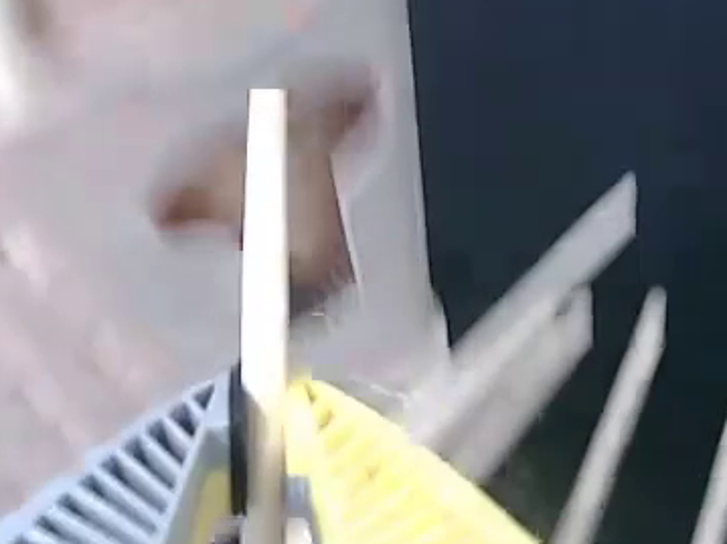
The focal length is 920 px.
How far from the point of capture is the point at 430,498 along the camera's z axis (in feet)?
0.339

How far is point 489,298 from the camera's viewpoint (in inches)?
11.76

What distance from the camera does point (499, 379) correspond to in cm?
28.1

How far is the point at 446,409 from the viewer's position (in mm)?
276

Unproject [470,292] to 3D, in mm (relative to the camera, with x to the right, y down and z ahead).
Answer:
(34, 6, 300)

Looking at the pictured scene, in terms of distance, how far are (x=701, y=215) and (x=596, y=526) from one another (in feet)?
0.362

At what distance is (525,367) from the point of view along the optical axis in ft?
0.930

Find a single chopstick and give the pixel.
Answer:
[266,253]

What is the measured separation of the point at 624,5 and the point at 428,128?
0.307 ft

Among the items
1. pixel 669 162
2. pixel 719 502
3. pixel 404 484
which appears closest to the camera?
pixel 404 484

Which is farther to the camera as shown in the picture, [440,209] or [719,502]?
[440,209]

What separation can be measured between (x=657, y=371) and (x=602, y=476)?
37mm

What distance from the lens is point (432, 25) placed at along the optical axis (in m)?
0.369

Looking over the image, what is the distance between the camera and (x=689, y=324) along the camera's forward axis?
0.287m

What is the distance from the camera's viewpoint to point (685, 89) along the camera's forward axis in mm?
336

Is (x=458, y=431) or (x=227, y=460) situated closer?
(x=227, y=460)

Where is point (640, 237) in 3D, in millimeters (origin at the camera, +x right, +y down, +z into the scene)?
(89, -11, 305)

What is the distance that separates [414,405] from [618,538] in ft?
0.213
